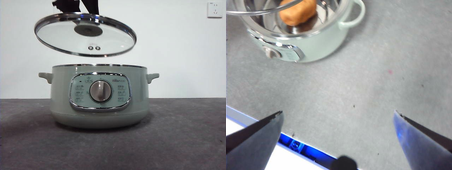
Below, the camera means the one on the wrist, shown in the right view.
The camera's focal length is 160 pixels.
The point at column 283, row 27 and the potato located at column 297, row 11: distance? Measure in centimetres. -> 8.8 centimetres.
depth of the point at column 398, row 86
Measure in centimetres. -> 42.0 centimetres.
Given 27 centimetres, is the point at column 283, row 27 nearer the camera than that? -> No.
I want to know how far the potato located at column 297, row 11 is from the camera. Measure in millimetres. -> 341 millimetres.
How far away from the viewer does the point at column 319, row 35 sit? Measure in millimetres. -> 313 millimetres.
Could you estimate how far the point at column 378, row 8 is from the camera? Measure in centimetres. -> 47.2 centimetres.
